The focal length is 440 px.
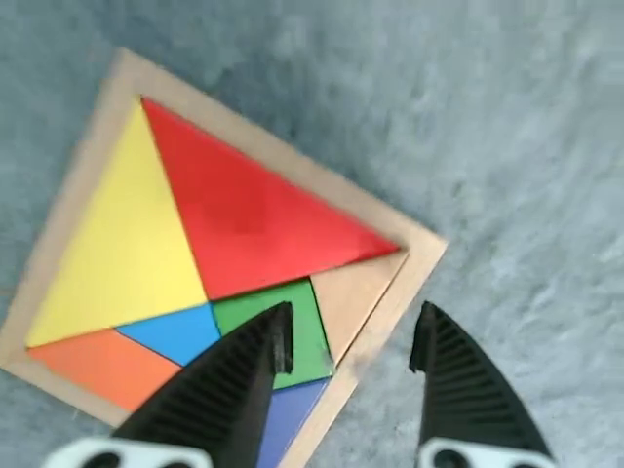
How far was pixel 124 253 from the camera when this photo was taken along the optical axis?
149 millimetres

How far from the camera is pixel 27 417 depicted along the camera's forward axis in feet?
0.56

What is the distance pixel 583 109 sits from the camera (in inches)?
5.78

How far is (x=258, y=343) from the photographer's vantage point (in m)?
0.11

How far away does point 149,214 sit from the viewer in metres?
0.15

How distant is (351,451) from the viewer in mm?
173

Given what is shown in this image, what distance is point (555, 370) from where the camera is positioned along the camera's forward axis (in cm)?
16.6

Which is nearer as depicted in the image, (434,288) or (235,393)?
(235,393)

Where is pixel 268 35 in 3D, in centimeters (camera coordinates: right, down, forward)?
(-1.8, -6.5, 14.3)

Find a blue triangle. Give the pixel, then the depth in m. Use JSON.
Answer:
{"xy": [170, 331], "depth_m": 0.154}

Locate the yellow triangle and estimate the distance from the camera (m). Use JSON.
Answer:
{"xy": [126, 244], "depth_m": 0.148}

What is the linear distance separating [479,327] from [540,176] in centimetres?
5.8

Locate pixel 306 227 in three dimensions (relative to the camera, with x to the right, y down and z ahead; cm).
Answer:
(-0.6, -0.2, 14.7)

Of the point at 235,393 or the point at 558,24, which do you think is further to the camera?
the point at 558,24

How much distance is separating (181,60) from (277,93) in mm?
33

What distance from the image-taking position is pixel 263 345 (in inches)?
4.15

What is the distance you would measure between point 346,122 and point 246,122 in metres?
0.03

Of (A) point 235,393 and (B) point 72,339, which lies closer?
(A) point 235,393

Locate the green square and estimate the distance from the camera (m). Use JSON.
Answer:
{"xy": [307, 331], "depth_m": 0.155}

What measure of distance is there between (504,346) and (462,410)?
0.293 feet

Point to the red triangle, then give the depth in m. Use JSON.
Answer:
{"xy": [263, 219], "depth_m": 0.146}
